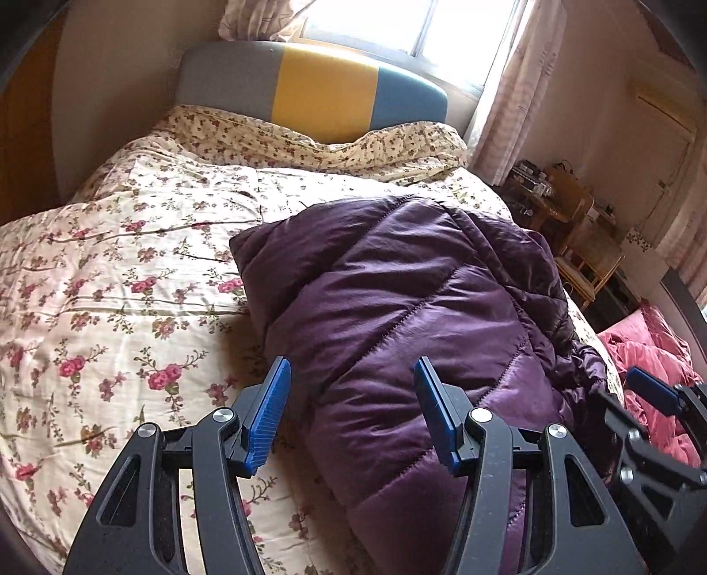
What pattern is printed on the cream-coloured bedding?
pink flowers with leafy stems
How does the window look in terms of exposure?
The window is very bright and looks overexposed.
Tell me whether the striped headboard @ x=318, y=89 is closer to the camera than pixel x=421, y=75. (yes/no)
Yes
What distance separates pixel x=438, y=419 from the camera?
82 millimeters or so.
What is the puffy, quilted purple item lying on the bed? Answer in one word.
jacket
